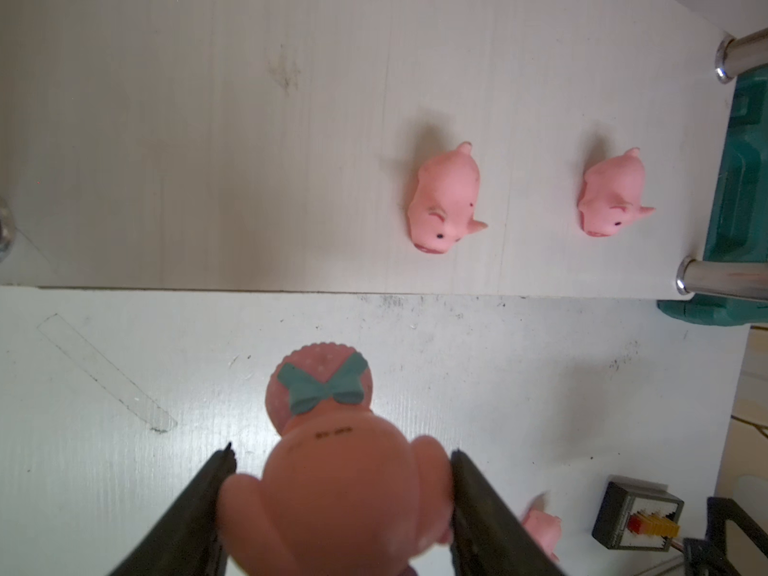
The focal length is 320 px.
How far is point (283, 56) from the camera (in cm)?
13.8
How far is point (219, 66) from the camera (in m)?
0.130
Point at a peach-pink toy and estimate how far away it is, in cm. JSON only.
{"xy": [611, 207], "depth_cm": 19.7}
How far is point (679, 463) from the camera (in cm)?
43.9
